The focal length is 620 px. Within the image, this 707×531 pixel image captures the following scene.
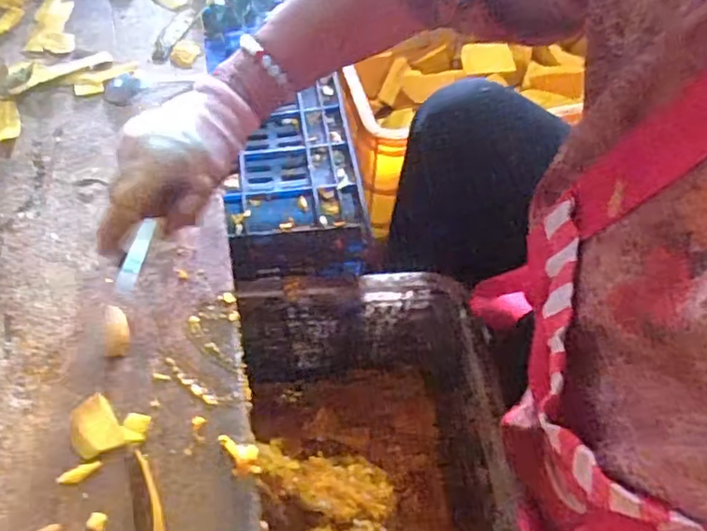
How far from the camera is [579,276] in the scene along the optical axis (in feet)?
0.971

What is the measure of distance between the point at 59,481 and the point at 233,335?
15.8 centimetres

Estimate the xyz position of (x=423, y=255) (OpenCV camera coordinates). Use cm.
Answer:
(7.6, -1.4, 74.8)

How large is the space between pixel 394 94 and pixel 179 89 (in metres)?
0.507

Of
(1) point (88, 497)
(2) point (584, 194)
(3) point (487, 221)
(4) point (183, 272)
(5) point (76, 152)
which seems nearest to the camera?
(2) point (584, 194)

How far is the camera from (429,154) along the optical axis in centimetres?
67.8

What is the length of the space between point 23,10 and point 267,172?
14.10 inches

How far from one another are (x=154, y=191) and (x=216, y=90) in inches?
3.49

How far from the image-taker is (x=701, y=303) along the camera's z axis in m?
0.220

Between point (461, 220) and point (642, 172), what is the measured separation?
45.8cm

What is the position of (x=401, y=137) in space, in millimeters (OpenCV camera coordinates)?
(52, -156, 751)

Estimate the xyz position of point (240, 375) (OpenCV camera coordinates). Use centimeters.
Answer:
(-8.8, 8.1, 46.2)

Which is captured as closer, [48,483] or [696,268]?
[696,268]

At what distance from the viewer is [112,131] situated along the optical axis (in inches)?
22.97

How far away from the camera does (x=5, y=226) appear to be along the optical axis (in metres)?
0.506

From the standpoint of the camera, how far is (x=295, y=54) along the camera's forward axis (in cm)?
42.6

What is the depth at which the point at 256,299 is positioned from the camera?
63.3 cm

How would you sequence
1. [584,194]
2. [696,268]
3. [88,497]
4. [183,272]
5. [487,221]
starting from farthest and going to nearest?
[487,221]
[183,272]
[88,497]
[584,194]
[696,268]

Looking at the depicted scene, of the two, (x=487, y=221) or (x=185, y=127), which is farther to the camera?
(x=487, y=221)

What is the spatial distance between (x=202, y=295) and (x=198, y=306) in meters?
0.011

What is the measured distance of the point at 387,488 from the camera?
2.409 feet

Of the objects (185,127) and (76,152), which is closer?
(185,127)

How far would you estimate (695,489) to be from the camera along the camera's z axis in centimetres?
23.5
